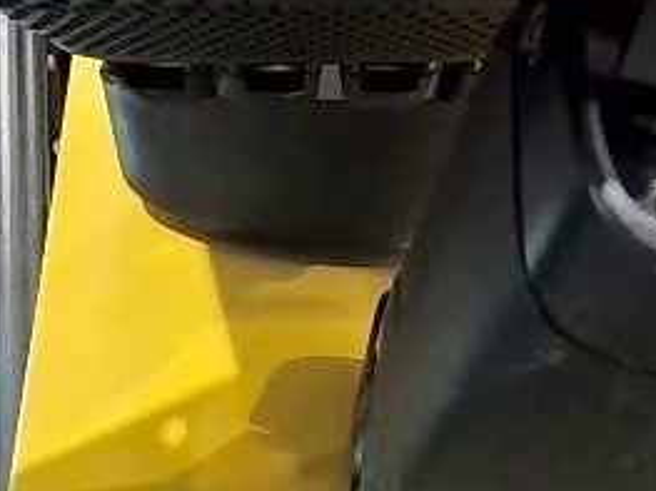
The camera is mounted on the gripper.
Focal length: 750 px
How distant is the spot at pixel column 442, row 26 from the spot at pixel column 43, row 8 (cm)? around 3.9 centimetres
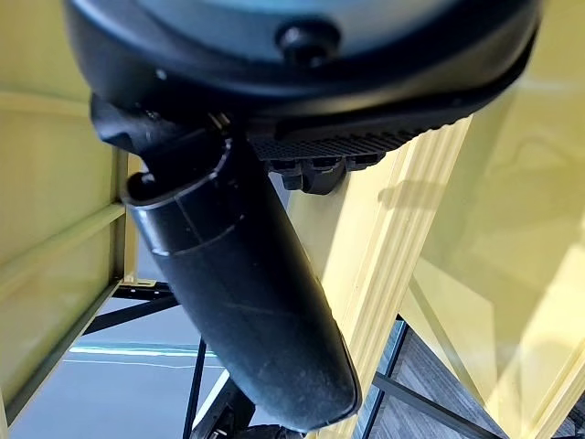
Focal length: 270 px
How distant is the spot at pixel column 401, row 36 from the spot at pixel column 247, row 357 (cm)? around 7.8 centimetres
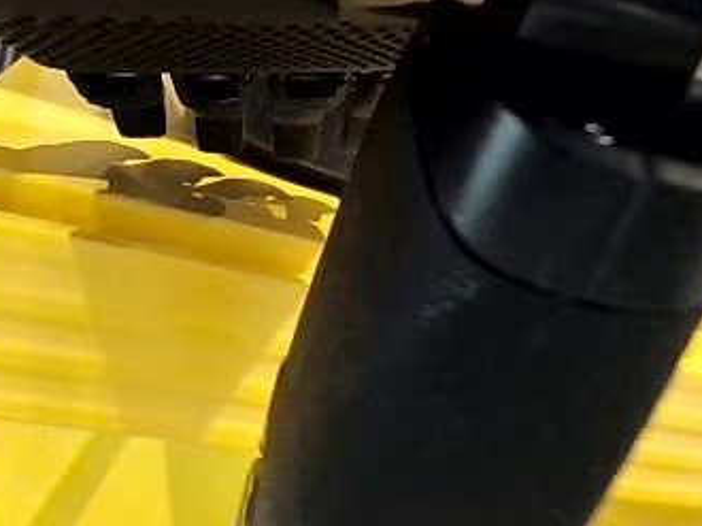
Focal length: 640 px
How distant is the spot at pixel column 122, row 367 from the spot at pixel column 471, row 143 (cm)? around 11.2 centimetres
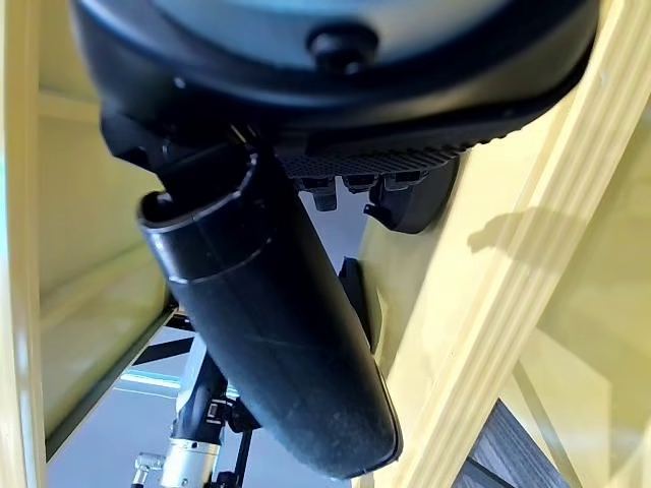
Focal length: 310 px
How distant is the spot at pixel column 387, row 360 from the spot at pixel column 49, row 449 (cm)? around 41.0 centimetres
